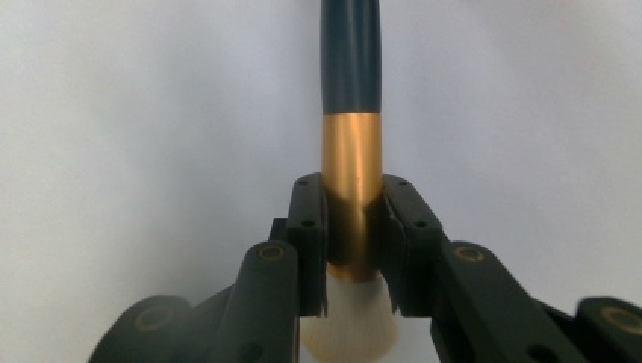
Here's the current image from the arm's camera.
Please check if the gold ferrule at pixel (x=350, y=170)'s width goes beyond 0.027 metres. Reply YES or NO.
NO

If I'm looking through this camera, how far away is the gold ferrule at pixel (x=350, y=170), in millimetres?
Approximately 77 millimetres.

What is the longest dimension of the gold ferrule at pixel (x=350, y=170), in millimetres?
Around 41 millimetres long.

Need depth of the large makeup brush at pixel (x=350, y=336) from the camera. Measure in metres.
0.077 metres, roughly.

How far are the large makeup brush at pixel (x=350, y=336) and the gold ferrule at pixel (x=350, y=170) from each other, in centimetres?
Roughly 3.9 centimetres.

